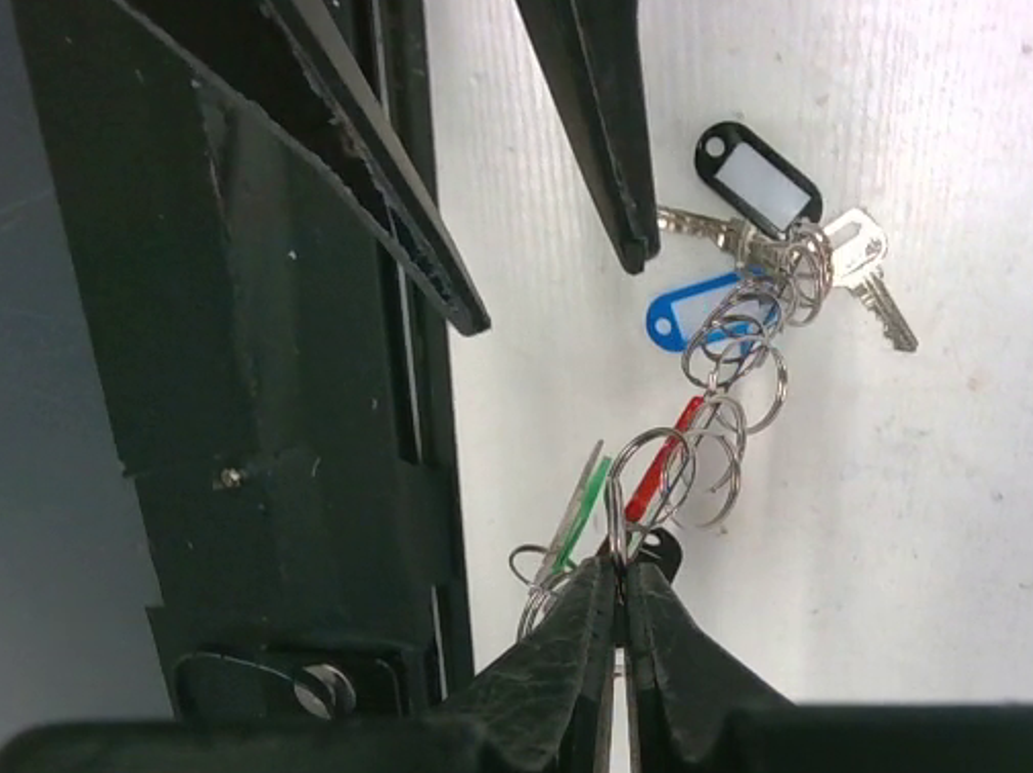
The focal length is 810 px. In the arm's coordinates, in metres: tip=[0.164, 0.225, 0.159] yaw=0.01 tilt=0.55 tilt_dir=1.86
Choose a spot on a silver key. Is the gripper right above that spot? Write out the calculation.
Silver key: at (854, 232)
Spot straight below the gripper: (697, 383)
Error right in the image: about 0.051 m
Error up in the image: about 0.054 m
Image right, in the arm's axes = (cos(yaw), sin(yaw)) = (cos(0.01), sin(0.01)) = (1.000, 0.010)
Image up, in the arm's axes = (-sin(yaw), cos(yaw)) = (-0.010, 1.000)
Move = error right * image right + error up * image up = 0.051 * (1.000, 0.010) + 0.054 * (-0.010, 1.000) = (0.050, 0.055) m
Goal = tip + move = (0.164, 0.225) + (0.050, 0.055) = (0.214, 0.280) m
Distance to move = sqrt(0.050^2 + 0.055^2) = 0.074 m
Lined up (within 0.02 m)? 0.074 >= 0.02, so no
